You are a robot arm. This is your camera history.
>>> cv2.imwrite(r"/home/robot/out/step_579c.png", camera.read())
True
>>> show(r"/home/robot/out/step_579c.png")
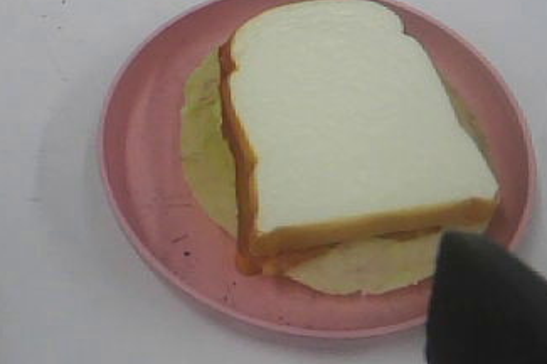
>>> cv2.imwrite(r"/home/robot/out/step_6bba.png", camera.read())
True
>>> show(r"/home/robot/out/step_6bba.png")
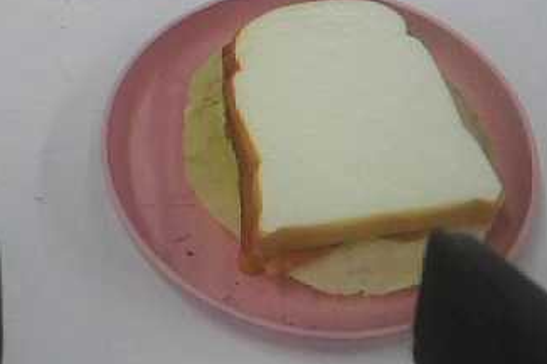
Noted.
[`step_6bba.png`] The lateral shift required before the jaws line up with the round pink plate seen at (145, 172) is 2.5 cm to the left.
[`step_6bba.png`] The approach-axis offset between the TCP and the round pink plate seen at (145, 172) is 26.9 cm.
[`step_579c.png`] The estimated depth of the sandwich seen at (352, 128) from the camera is 37.6 cm.
